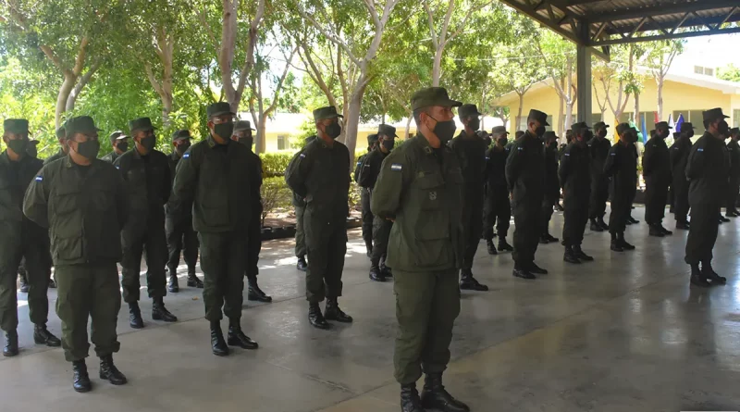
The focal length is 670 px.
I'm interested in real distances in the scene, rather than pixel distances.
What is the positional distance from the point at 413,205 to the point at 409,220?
0.10 m

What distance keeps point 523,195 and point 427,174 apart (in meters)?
3.93

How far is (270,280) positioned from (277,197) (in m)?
8.98

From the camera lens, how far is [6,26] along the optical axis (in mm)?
12367

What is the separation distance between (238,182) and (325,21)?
45.5 feet

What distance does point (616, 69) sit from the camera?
2839 centimetres

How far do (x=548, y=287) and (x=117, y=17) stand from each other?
28.0 feet

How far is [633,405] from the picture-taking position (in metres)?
4.05

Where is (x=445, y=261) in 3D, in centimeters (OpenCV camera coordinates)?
(45, 33, 396)

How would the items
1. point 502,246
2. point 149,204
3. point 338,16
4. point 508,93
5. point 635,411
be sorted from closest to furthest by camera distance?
point 635,411
point 149,204
point 502,246
point 338,16
point 508,93

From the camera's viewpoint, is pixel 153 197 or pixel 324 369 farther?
pixel 153 197

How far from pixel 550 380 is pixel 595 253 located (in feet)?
18.5

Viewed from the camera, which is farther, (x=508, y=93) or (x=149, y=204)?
(x=508, y=93)

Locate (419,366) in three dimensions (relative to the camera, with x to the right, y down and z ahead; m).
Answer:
(0.30, 0.96, 4.00)

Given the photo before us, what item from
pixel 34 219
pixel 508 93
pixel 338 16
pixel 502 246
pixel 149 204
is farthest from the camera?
pixel 508 93

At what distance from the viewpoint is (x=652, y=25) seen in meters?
16.0

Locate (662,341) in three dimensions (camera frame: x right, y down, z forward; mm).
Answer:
(2340, 1079, 5348)

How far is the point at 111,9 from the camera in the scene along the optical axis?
11383 mm

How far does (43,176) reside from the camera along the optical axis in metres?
4.65

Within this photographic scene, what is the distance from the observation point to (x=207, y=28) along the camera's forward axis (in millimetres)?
13695

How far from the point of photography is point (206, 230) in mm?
5203

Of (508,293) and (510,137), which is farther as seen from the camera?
(510,137)

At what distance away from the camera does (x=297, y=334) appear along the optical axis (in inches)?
229
